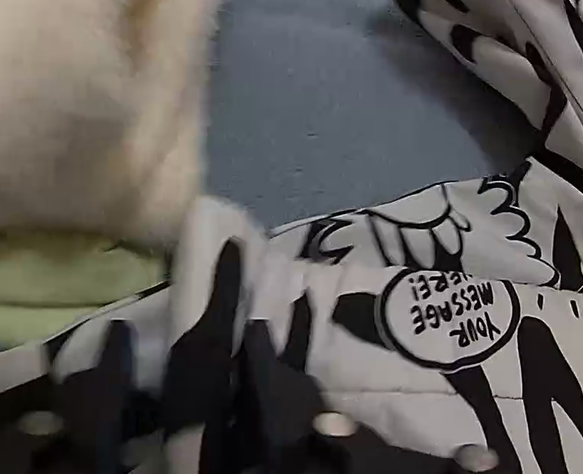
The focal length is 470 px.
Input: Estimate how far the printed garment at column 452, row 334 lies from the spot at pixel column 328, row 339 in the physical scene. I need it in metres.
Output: 0.040 metres
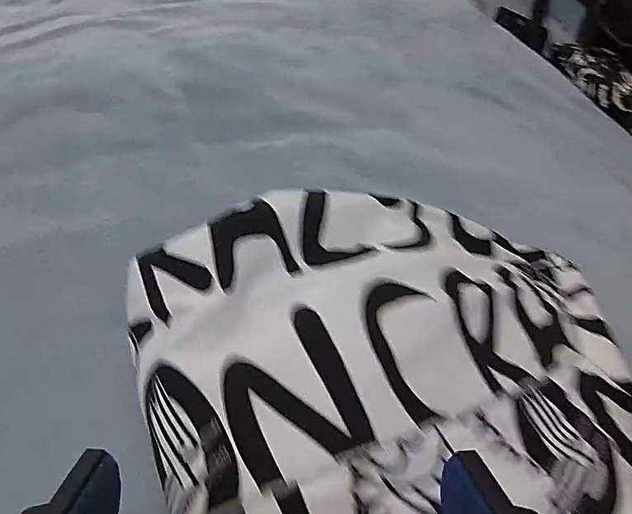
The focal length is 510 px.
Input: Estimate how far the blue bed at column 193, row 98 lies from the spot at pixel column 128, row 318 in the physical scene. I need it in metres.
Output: 0.265 metres
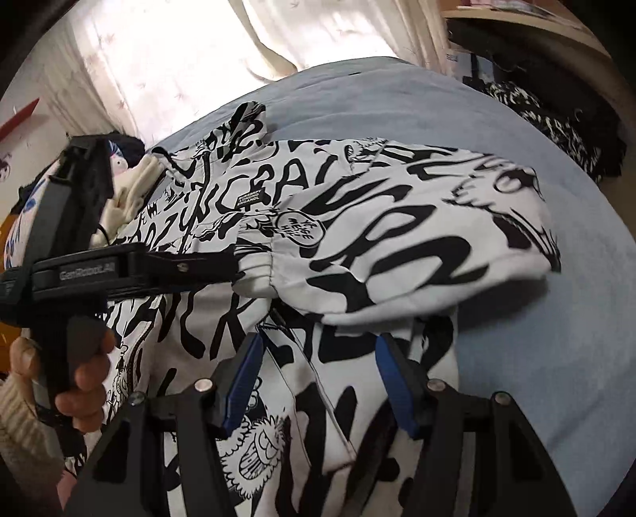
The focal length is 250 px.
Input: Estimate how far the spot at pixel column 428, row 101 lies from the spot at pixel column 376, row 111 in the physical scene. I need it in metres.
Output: 0.120 metres
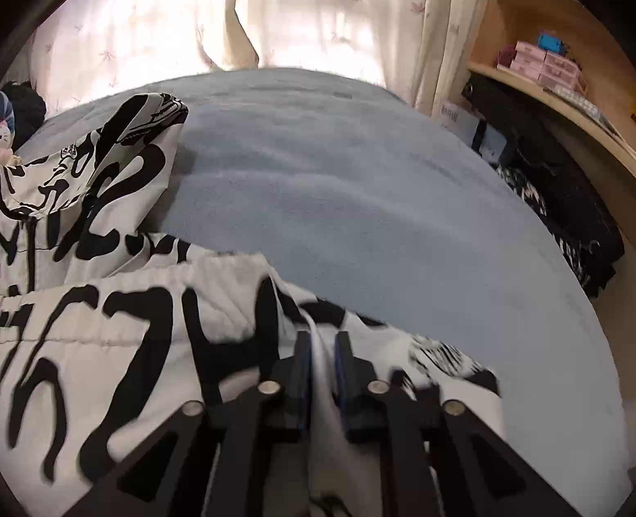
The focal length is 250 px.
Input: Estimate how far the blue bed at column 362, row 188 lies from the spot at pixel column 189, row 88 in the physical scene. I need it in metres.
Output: 0.555 metres
